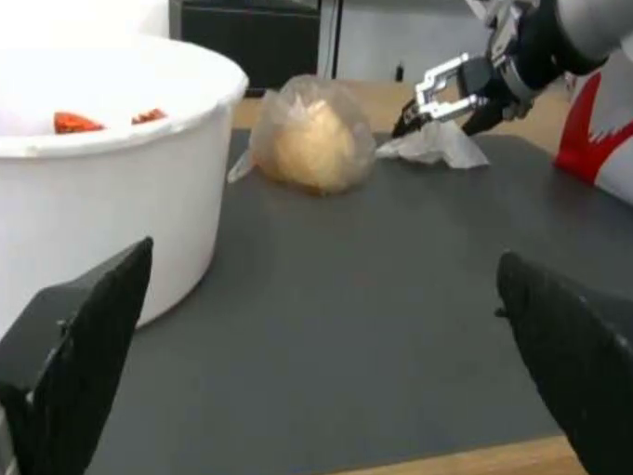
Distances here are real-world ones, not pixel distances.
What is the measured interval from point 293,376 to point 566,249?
267mm

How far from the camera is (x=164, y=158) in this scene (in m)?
0.204

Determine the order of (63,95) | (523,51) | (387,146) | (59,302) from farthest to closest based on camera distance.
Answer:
(387,146), (523,51), (63,95), (59,302)

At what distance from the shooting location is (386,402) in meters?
0.225

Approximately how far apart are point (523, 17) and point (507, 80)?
4.1cm

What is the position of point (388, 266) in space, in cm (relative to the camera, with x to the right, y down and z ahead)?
(5.0, 1.6, 32.7)

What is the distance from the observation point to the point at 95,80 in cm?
35.1

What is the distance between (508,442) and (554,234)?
9.02 inches

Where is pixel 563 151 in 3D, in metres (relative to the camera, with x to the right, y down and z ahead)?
(0.287, -0.075, 0.548)

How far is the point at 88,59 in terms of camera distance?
34.9 cm

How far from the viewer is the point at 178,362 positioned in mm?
227

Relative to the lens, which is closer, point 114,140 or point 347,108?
point 114,140

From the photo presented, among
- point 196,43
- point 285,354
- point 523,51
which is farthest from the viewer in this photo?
point 196,43

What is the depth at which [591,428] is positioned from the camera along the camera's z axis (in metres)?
0.097

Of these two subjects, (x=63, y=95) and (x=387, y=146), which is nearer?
(x=63, y=95)

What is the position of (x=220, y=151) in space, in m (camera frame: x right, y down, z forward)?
(-0.055, -0.036, 0.255)

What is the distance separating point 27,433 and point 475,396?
215 mm

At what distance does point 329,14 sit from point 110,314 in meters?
3.049

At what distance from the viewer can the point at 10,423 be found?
0.230 ft

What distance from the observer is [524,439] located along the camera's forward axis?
21.9 cm

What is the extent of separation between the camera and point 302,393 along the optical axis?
223mm

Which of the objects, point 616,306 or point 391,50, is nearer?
point 616,306
